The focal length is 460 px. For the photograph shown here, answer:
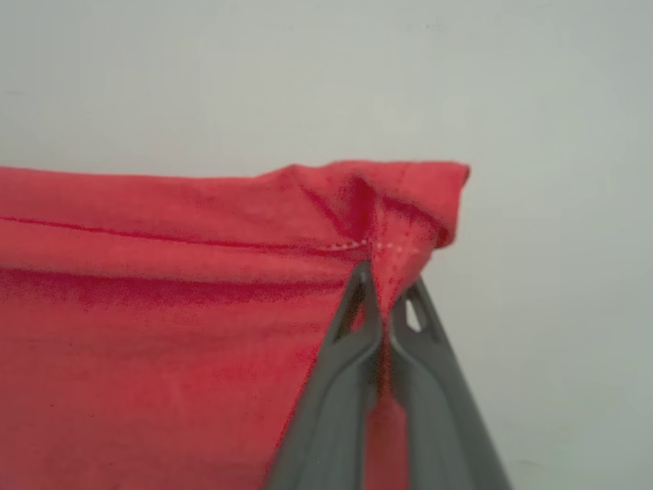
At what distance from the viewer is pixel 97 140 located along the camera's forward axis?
0.375 m

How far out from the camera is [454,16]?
31.7cm

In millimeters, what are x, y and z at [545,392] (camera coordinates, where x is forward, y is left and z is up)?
(357, -182, -123)

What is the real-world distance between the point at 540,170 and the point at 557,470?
10.90 inches

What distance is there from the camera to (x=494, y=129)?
322 mm

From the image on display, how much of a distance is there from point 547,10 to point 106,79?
1.089 feet

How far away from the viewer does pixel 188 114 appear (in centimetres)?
36.0

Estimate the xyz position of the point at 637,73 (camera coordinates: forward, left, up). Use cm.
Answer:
(29.6, -22.2, 12.3)

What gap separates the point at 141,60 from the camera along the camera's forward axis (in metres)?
0.359

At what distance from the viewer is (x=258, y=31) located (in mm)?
343

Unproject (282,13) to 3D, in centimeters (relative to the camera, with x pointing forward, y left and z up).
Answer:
(33.8, 3.1, 17.1)

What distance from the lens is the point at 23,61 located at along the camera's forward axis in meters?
0.374

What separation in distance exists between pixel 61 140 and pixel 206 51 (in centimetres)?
13.7

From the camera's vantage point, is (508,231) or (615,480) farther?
(615,480)

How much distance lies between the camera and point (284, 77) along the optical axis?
34.6cm

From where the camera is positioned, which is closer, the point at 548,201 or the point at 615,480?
the point at 548,201

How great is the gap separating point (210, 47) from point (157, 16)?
1.80 inches

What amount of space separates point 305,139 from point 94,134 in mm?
166

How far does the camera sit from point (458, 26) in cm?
31.7

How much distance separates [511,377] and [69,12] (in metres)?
0.449
